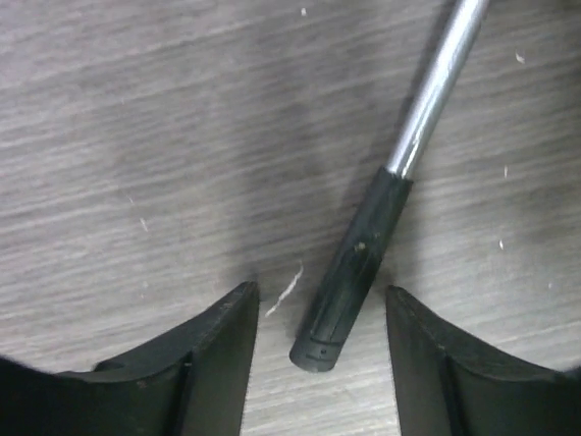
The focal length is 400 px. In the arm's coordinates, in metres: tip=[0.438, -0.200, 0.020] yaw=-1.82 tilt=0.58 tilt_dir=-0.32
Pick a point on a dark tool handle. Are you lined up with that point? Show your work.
Dark tool handle: pixel (345, 285)
Where the gripper would land: (320, 291)
Gap right in the picture ≈ 0.009 m
Gap up in the picture ≈ 0.006 m
Picture right, in the arm's axes = (cos(yaw), sin(yaw)) = (cos(-1.82), sin(-1.82)) = (-0.247, -0.969)
Picture up, in the arm's axes = (-sin(yaw), cos(yaw)) = (0.969, -0.247)
Move = gap right * picture right + gap up * picture up = 0.009 * (-0.247, -0.969) + 0.006 * (0.969, -0.247) = (0.004, -0.010) m
Goal = tip + move = (0.438, -0.200) + (0.004, -0.010) = (0.442, -0.210) m
Distance to move = sqrt(0.004^2 + (-0.010)^2) = 0.011 m
Lined up (within 0.02 m)? 0.011 < 0.02, so yes
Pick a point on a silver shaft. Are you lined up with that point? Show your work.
Silver shaft: pixel (463, 28)
Where the gripper would land: (320, 291)
Gap right in the picture ≈ 0.039 m
Gap up in the picture ≈ 0.086 m
Picture right, in the arm's axes = (cos(yaw), sin(yaw)) = (cos(-1.82), sin(-1.82)) = (-0.247, -0.969)
Picture up, in the arm's axes = (-sin(yaw), cos(yaw)) = (0.969, -0.247)
Move = gap right * picture right + gap up * picture up = 0.039 * (-0.247, -0.969) + 0.086 * (0.969, -0.247) = (0.074, -0.059) m
Goal = tip + move = (0.438, -0.200) + (0.074, -0.059) = (0.512, -0.259) m
Distance to move = sqrt(0.074^2 + (-0.059)^2) = 0.095 m
Lined up (within 0.02 m)? 0.095 >= 0.02, so no
